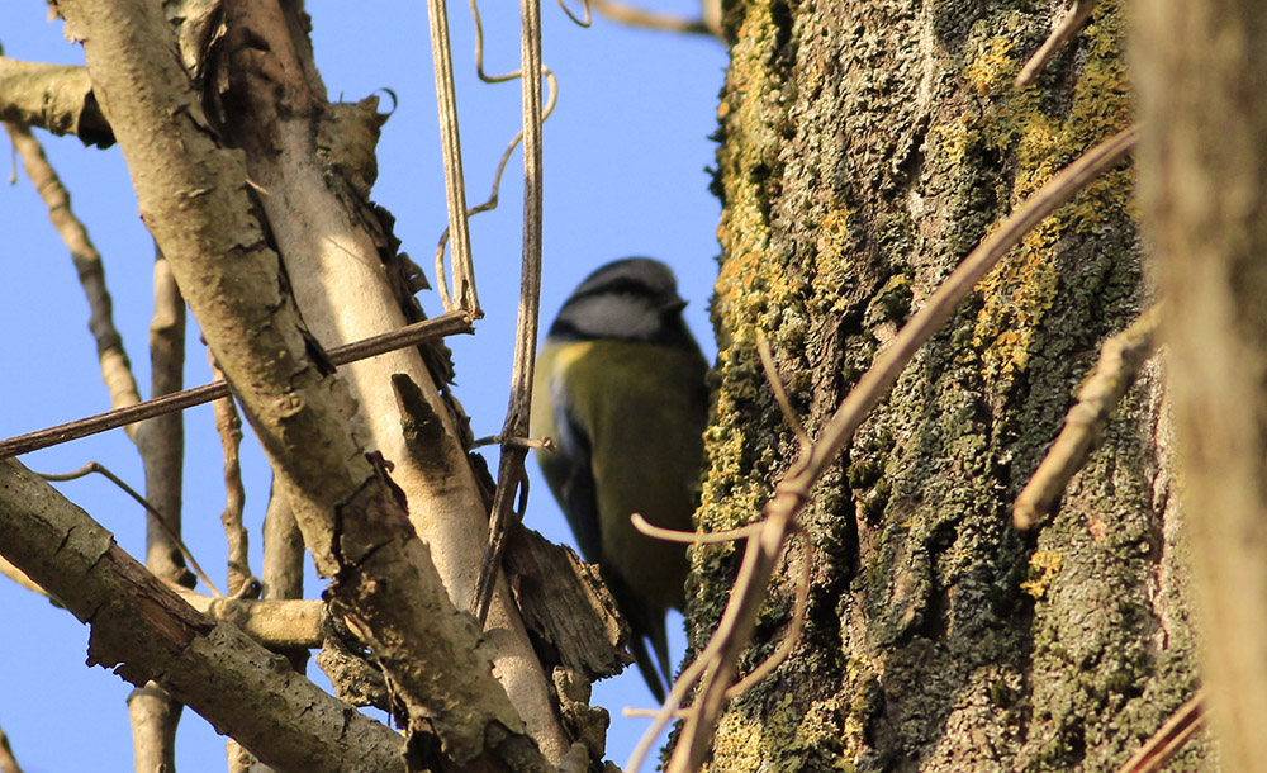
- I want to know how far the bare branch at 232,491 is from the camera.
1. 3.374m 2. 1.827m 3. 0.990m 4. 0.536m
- 4. 0.536m
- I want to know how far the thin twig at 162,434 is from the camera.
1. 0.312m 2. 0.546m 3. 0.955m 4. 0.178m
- 2. 0.546m
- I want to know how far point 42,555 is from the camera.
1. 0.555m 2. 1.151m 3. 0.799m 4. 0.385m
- 4. 0.385m
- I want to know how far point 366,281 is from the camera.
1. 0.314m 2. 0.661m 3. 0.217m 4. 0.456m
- 4. 0.456m
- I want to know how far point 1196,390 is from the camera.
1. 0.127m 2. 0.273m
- 2. 0.273m
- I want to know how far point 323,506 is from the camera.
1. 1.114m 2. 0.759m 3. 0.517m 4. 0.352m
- 4. 0.352m
